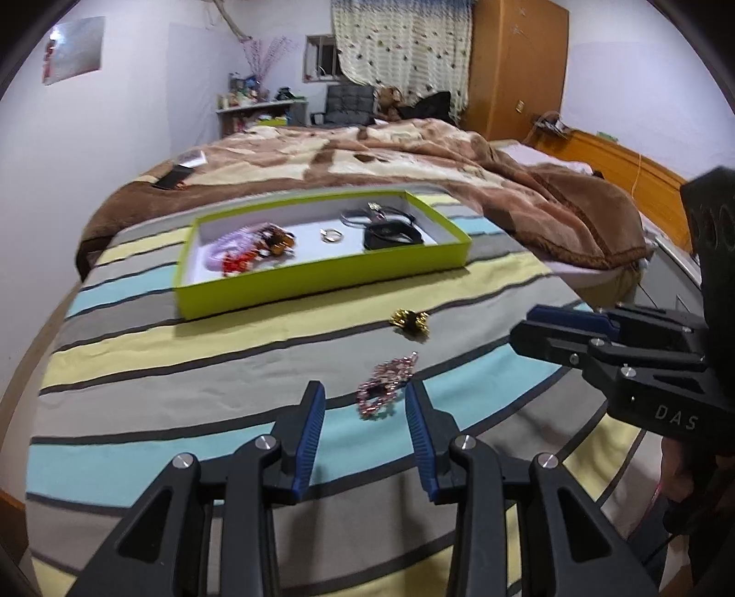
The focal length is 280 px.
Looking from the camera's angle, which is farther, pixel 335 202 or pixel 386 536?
pixel 335 202

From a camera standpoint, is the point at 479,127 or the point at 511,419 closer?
the point at 511,419

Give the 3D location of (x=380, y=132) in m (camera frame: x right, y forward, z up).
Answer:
(0.080, 1.180, 0.900)

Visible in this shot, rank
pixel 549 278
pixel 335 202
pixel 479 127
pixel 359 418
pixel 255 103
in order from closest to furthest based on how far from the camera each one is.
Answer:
pixel 359 418
pixel 549 278
pixel 335 202
pixel 479 127
pixel 255 103

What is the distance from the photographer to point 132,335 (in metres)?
0.18

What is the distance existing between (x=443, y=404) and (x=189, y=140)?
2436mm

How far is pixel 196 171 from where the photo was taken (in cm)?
72.2

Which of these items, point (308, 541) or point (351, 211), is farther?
point (351, 211)

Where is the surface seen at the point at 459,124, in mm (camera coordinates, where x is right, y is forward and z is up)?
(877, 2051, 1755)

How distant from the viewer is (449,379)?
0.18 m

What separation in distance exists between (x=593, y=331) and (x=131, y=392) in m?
0.29

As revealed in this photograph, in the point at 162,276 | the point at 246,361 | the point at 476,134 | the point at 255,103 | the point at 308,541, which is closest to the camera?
the point at 308,541

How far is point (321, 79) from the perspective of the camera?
6.419ft

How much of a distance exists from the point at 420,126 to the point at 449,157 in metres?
0.44

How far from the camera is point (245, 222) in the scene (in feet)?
1.02

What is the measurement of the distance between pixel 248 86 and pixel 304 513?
3101 mm

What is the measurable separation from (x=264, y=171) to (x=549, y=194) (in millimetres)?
935

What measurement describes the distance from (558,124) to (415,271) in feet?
6.22

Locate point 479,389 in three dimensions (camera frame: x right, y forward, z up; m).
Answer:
(0.079, 0.177, -0.050)

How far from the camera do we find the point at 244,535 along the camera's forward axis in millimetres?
44

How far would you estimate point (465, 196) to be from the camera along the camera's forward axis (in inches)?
27.28

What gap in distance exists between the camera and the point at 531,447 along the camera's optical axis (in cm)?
14.2

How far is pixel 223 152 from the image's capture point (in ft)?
2.80
